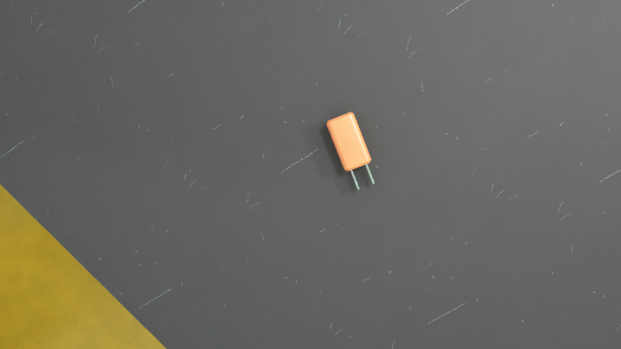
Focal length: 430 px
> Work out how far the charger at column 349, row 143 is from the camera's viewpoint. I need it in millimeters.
330
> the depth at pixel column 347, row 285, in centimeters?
36.5
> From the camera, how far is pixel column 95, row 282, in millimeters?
1244
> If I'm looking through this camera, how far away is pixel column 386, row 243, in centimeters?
35.7
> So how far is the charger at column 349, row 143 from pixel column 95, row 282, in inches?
46.3
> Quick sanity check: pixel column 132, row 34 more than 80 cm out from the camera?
no
